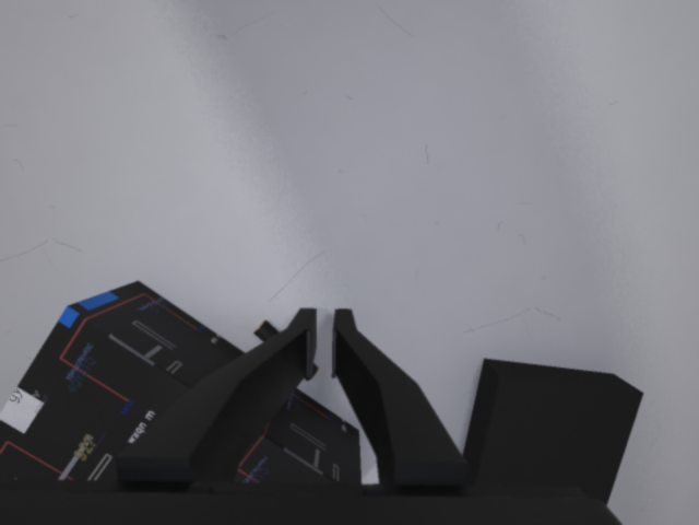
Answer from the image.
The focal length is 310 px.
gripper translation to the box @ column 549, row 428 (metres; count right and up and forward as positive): (0.128, -0.058, -0.006)
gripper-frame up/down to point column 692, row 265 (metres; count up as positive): 0.033
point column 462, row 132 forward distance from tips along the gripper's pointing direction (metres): 0.016
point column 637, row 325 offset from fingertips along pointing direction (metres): 0.015
